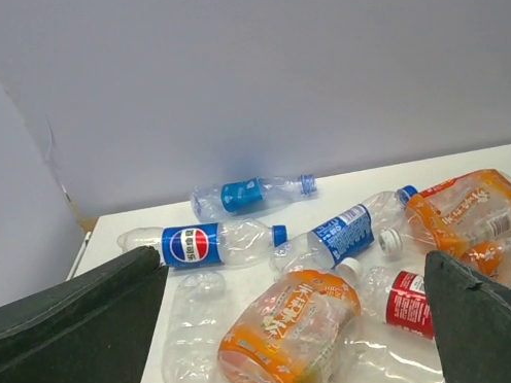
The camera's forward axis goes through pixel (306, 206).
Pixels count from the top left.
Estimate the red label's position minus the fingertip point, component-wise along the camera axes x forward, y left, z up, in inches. [12.4, -4.3, -3.8]
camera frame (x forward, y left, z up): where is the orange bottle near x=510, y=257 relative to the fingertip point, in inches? [13.7, -9.2, -1.6]
